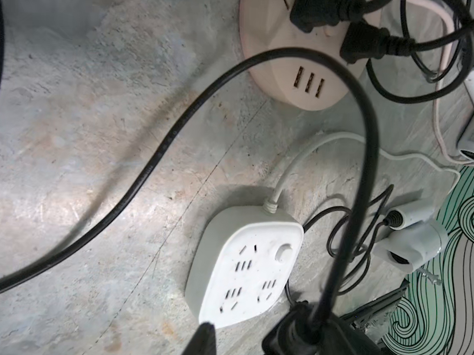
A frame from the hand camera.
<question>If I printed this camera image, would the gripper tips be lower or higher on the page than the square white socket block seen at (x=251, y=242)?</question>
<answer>Lower.</answer>
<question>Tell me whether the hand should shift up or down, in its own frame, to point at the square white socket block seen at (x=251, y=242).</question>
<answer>Down.</answer>
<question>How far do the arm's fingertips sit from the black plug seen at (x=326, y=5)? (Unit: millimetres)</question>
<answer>146 mm.</answer>
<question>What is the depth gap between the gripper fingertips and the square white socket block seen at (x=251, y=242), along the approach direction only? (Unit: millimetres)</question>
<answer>110 mm.</answer>
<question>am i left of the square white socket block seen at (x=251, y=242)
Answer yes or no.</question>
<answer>No.</answer>
